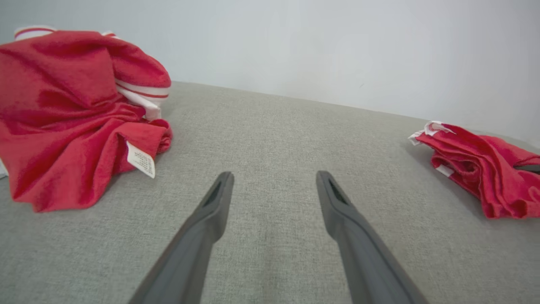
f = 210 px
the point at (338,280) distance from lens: 0.15 metres
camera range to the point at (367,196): 0.21 metres
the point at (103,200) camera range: 0.17 metres
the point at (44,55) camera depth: 0.15 metres
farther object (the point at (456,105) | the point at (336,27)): the point at (456,105)
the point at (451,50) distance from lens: 0.55 metres
